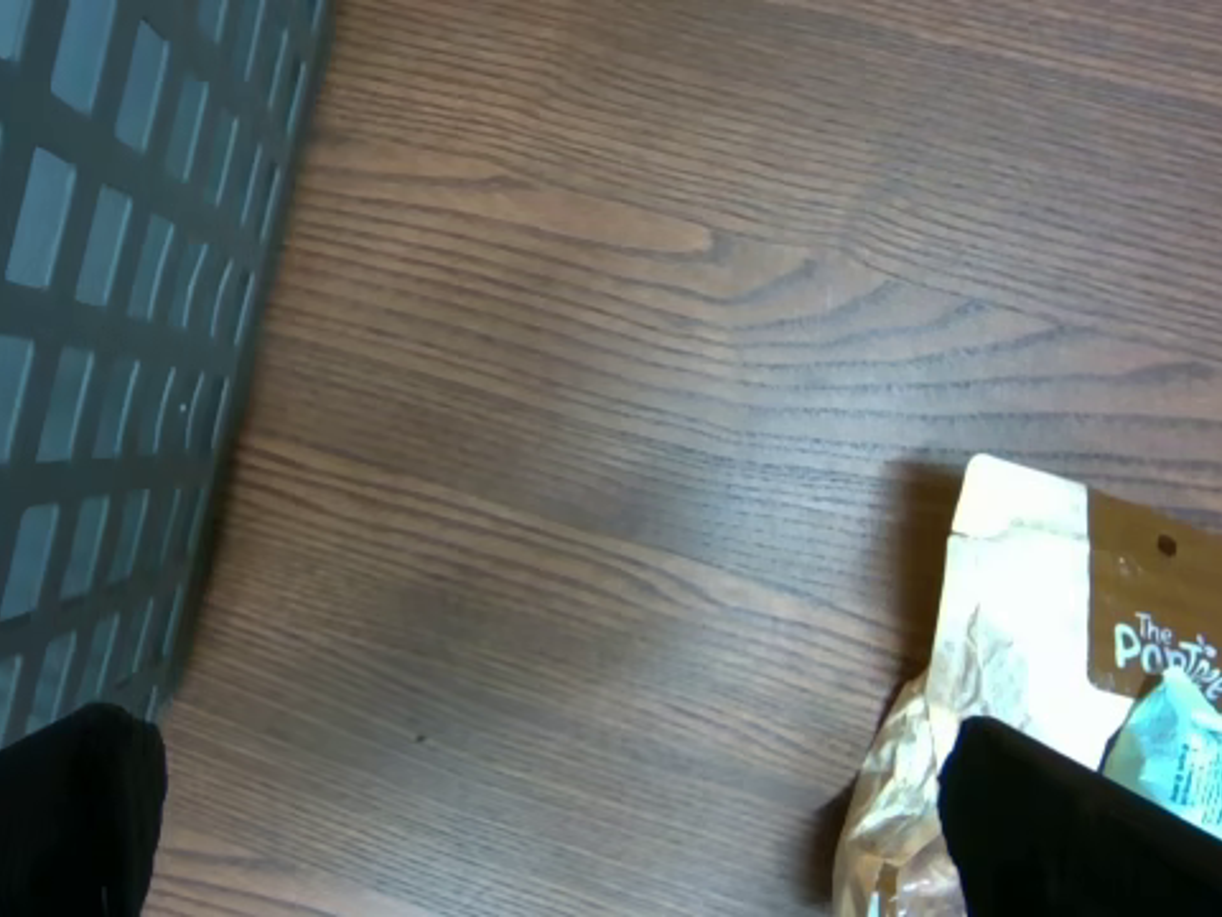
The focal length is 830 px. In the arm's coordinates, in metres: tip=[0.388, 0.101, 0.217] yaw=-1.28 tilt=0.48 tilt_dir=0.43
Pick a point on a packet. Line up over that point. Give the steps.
Packet: pixel (1215, 775)
Spot straight below the gripper: (579, 559)
Gap right in the picture ≈ 0.186 m
Gap up in the picture ≈ -0.052 m
Picture right, in the arm's axes = (cos(yaw), sin(yaw)) = (cos(-1.28), sin(-1.28)) = (0.287, -0.958)
Picture up, in the arm's axes = (-sin(yaw), cos(yaw)) = (0.958, 0.287)
Move = gap right · picture right + gap up · picture up = 0.186 · (0.287, -0.958) + (-0.052) · (0.958, 0.287) = (0.004, -0.193) m
Target = tip + move = (0.388, 0.101) + (0.004, -0.193) = (0.392, -0.092) m
Length of the move = √(0.004² + (-0.193)²) = 0.193 m
Lined up already (within 0.02 m)? 0.193 ≥ 0.02, so no
